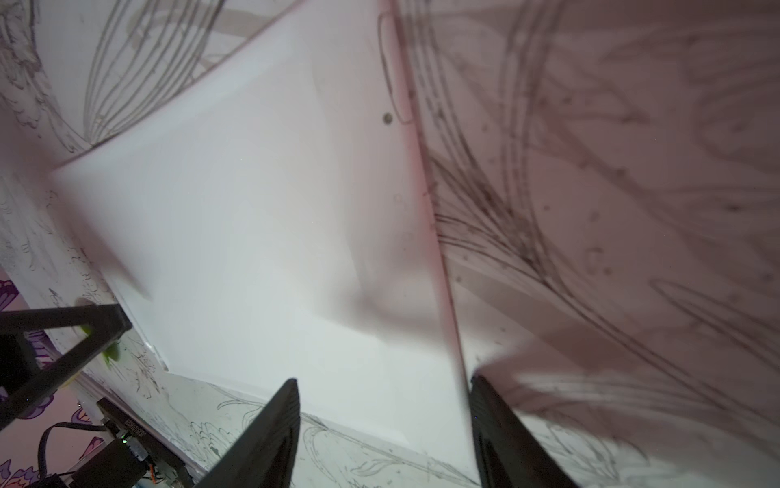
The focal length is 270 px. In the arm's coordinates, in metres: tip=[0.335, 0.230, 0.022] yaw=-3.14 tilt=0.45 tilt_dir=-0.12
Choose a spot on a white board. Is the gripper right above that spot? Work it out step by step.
White board: at (253, 216)
Spot straight below the gripper: (400, 365)
Gap right in the image ~ -0.062 m
Gap up in the image ~ 0.050 m
Image right, in the arm's axes = (cos(yaw), sin(yaw)) = (cos(-3.14), sin(-3.14)) = (-1.000, -0.002)
Image up, in the arm's axes = (-sin(yaw), cos(yaw)) = (0.002, -1.000)
Move = gap right * image right + gap up * image up = -0.062 * (-1.000, -0.002) + 0.050 * (0.002, -1.000) = (0.062, -0.050) m
Target = tip + move = (0.335, 0.230) + (0.062, -0.050) = (0.397, 0.180) m
Length of the move = sqrt(0.062**2 + (-0.050)**2) = 0.080 m
Lined up (within 0.02 m)? 0.080 >= 0.02, so no
